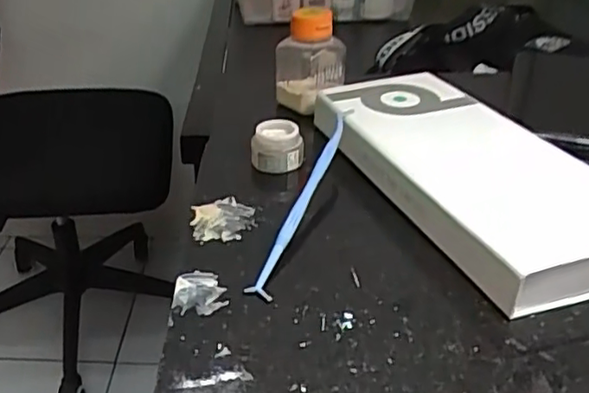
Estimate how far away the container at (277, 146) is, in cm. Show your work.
Opposite edges: (277, 118), (277, 174)
Actual size ≈ 3.6 cm
Apparent size = 174 − 118 = 56 px
Focal length ≈ 630 px
Distance from the camera = focal length × actual size / apparent size = 630 × 3.6 / 56 = 40.5 cm
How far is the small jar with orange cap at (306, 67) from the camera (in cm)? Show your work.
Opposite edges: (310, 6), (310, 115)
Actual size ≈ 8.0 cm
Apparent size = 115 − 6 = 109 px
Distance from the camera = focal length × actual size / apparent size = 630 × 8.0 / 109 = 46.2 cm
